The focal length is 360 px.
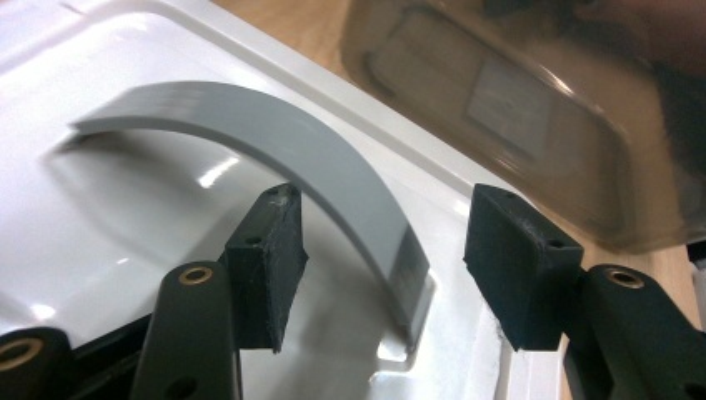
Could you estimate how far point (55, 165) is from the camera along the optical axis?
0.116 meters

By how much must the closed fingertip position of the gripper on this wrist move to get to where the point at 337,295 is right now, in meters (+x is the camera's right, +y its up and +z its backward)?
(-0.015, -0.026, -0.013)

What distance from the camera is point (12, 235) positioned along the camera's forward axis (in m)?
0.102

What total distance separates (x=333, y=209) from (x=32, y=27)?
14.4 centimetres

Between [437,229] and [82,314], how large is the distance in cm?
12.7

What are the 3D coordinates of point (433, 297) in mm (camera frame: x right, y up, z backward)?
(31, -37, -139)

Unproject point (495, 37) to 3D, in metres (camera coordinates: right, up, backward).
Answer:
(0.088, 0.101, -0.222)

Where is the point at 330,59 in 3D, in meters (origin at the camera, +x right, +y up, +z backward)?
(-0.012, 0.074, -0.189)

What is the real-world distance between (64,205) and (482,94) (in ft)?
0.690

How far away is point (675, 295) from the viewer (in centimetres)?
19.1

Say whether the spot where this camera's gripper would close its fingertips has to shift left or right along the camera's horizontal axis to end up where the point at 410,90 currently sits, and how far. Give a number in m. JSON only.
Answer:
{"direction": "right", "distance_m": 0.022}

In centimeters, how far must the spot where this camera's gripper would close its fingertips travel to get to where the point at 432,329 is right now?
4.8

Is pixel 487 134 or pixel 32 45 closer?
pixel 32 45

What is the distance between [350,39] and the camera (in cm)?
20.3

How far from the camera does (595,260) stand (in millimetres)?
184

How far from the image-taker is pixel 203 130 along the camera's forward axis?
0.298 ft

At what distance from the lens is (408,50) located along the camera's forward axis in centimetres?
21.7

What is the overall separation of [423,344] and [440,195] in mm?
68

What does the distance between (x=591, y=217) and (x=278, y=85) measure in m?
0.178

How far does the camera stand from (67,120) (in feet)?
0.407

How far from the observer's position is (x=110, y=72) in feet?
0.458

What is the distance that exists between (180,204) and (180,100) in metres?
0.039

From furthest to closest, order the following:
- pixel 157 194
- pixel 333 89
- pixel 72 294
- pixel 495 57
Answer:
pixel 495 57
pixel 333 89
pixel 157 194
pixel 72 294

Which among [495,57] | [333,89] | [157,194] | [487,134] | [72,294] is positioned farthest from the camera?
[495,57]

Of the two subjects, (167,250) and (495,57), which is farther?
(495,57)

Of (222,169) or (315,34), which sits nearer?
(222,169)

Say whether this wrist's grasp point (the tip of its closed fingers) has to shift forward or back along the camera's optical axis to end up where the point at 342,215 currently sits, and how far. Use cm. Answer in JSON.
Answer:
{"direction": "back", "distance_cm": 2.0}
